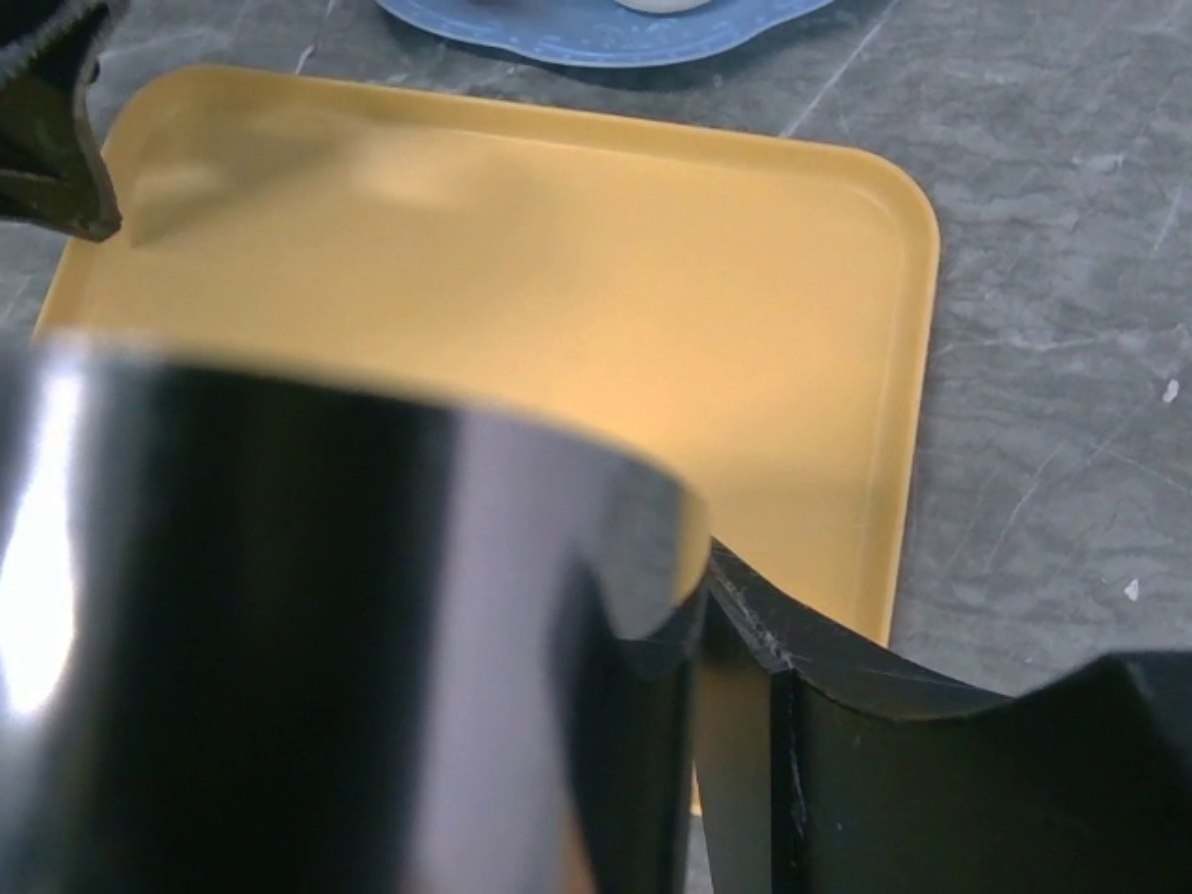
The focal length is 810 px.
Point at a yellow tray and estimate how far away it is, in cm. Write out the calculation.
Pixel: (654, 280)
Endpoints: (120, 117), (916, 413)
Span in pixels = √((916 − 120)² + (413 − 117)²) = 849 px
Real span ≈ 32.2 cm
Depth = focal length × real span / span in pixels = 810 × 32.2 / 849 = 30.7 cm
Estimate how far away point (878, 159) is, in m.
0.28
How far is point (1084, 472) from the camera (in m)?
0.26
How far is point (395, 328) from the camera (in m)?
0.29
